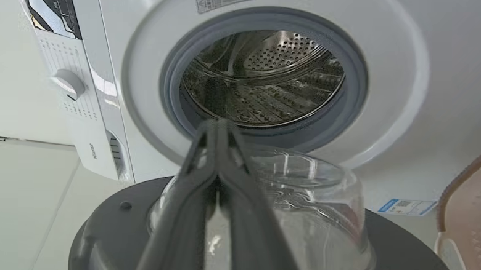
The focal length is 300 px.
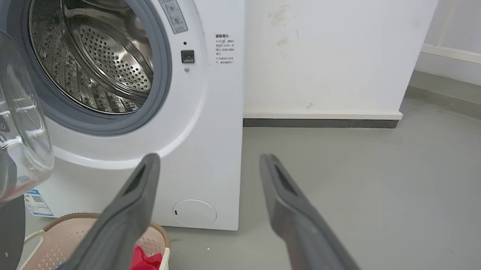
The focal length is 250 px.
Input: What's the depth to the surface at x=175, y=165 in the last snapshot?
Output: 54.2 cm
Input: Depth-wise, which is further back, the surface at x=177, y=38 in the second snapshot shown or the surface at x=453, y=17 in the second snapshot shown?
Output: the surface at x=453, y=17 in the second snapshot shown
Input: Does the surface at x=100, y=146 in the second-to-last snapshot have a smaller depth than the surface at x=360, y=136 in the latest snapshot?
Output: yes
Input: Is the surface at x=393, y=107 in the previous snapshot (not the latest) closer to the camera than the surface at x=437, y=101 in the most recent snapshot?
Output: yes
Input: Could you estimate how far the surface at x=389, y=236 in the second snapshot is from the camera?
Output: 71.5 cm
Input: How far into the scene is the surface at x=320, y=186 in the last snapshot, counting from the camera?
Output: 86.8 cm
